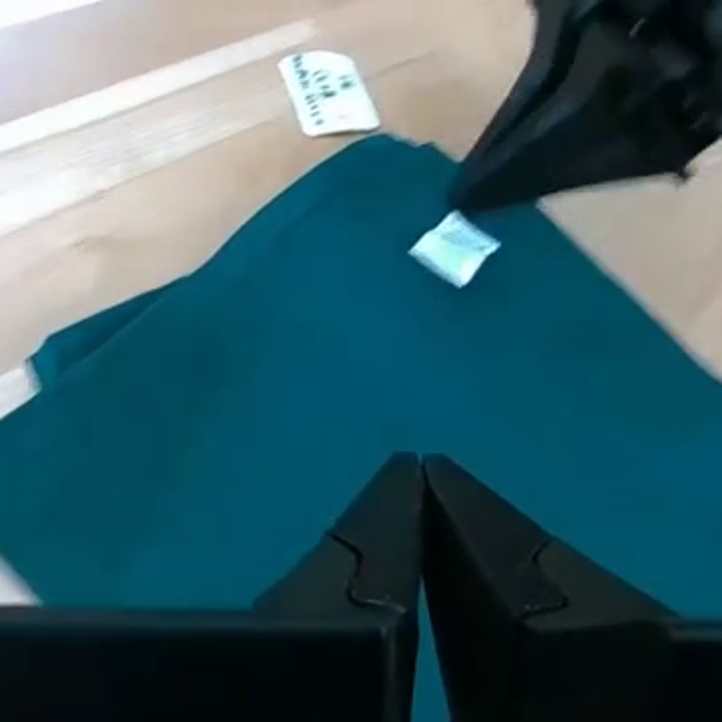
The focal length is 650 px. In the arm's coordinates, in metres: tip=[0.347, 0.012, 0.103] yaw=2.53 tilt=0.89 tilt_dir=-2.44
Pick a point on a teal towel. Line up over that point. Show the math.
Teal towel: at (239, 390)
Going straight down, the gripper lands at: (281, 592)
Error right in the image ≈ -0.019 m
Error up in the image ≈ 0.067 m
Image right, in the arm's axes = (cos(yaw), sin(yaw)) = (cos(2.53), sin(2.53)) = (-0.819, 0.574)
Image up, in the arm's axes = (-sin(yaw), cos(yaw)) = (-0.574, -0.819)
Move = error right × image right + error up × image up = -0.019 × (-0.819, 0.574) + 0.067 × (-0.574, -0.819) = (-0.023, -0.066) m
New position = tip + move = (0.347, 0.012) + (-0.023, -0.066) = (0.324, -0.054) m
Distance to move = √((-0.023)² + (-0.066)²) = 0.070 m
Lined up to begin with (within 0.02 m)? 0.070 ≥ 0.02, so no
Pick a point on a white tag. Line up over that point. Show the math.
White tag: at (319, 73)
Going straight down, the gripper lands at: (281, 592)
Error right in the image ≈ 0.004 m
Error up in the image ≈ 0.238 m
Image right, in the arm's axes = (cos(yaw), sin(yaw)) = (cos(2.53), sin(2.53)) = (-0.819, 0.574)
Image up, in the arm's axes = (-sin(yaw), cos(yaw)) = (-0.574, -0.819)
Move = error right × image right + error up × image up = 0.004 × (-0.819, 0.574) + 0.238 × (-0.574, -0.819) = (-0.140, -0.193) m
New position = tip + move = (0.347, 0.012) + (-0.140, -0.193) = (0.207, -0.181) m
Distance to move = √((-0.140)² + (-0.193)²) = 0.238 m
Lined up to begin with (within 0.02 m)? 0.238 ≥ 0.02, so no
